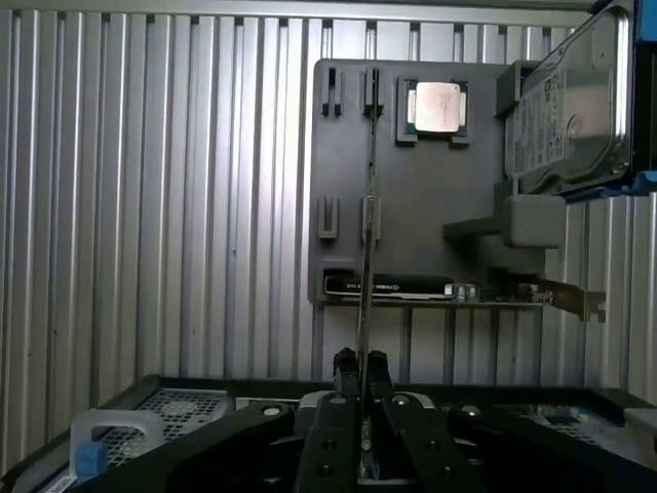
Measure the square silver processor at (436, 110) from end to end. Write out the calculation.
Actual size ≈ 4.3 cm
Edges: (436, 82), (436, 133)
Size in pixels = 133 − 82 = 51 px
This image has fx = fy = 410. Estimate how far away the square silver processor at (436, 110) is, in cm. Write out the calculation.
Distance = focal length × actual size ÷ size in pixels = 410 × 4.3 ÷ 51 = 34.6 cm
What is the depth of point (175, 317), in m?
0.358
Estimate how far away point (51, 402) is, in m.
0.356
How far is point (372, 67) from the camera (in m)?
0.350
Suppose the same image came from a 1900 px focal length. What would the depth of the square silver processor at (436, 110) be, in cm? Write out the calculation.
Distance = focal length × actual size ÷ size in pixels = 1900 × 4.3 ÷ 51 = 160.2 cm
